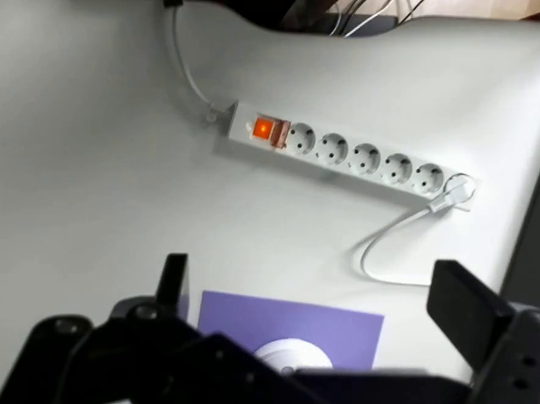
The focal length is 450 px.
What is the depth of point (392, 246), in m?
0.618
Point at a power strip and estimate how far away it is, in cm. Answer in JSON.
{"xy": [343, 153], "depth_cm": 55.8}
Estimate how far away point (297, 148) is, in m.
0.557
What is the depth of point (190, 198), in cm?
59.6
